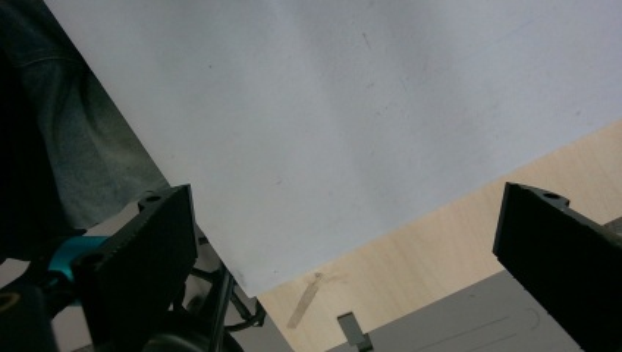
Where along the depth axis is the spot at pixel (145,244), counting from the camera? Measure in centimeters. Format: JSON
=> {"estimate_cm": 7.3}
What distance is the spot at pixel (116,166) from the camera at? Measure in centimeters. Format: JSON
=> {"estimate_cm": 40.5}
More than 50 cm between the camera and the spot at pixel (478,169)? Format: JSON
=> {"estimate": false}
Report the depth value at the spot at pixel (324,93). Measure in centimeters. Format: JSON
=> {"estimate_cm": 30.2}
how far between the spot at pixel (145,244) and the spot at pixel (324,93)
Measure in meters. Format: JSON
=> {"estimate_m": 0.253}
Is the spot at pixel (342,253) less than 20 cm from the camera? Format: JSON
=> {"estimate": false}
